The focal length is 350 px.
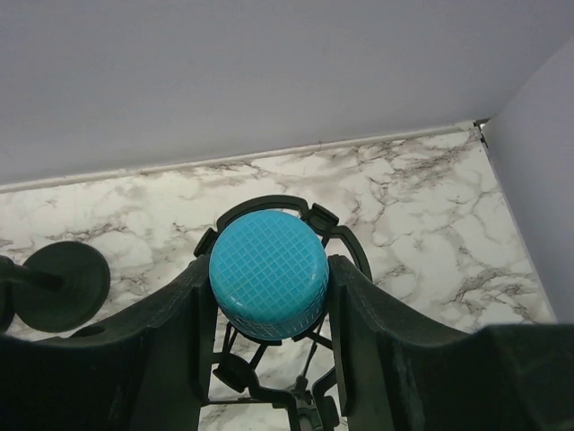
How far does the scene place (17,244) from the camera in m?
0.446

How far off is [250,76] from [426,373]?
37.8cm

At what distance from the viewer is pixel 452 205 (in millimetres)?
493

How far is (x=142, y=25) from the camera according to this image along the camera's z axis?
11.65 inches

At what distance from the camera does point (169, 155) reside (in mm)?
488

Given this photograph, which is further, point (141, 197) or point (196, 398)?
point (141, 197)

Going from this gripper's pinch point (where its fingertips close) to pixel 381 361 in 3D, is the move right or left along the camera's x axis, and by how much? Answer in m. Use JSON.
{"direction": "right", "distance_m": 0.022}

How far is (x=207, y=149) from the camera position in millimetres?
493

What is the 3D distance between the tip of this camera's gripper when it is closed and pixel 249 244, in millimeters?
36

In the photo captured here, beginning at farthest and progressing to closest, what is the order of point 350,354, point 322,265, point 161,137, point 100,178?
point 100,178
point 161,137
point 322,265
point 350,354

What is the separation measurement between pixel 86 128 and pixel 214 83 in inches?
6.44

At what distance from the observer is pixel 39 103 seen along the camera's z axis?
358 millimetres

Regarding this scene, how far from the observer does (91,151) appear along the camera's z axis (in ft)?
1.474

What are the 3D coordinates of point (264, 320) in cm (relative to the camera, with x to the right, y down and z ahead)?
(-0.8, 3.1, 10.6)

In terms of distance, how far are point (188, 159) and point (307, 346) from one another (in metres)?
0.298

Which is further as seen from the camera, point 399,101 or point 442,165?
point 442,165

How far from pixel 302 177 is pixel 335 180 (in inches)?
1.85

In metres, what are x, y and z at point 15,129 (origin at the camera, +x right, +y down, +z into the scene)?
(-0.304, -0.097, 0.387)

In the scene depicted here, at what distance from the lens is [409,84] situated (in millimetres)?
440

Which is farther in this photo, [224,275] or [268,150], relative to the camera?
[268,150]

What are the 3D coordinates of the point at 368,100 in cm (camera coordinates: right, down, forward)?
(10.2, -15.1, 45.4)

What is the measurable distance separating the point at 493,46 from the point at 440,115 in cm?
12.8

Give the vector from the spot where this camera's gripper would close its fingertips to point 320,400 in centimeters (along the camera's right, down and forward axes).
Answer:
(2.0, 6.4, 1.0)

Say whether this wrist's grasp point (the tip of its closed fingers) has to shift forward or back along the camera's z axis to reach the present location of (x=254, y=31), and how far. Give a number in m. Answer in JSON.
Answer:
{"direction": "forward", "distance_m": 0.175}

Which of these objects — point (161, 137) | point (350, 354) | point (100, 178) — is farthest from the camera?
point (100, 178)

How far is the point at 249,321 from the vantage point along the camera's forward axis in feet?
0.350

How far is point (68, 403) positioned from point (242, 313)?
6.0 centimetres
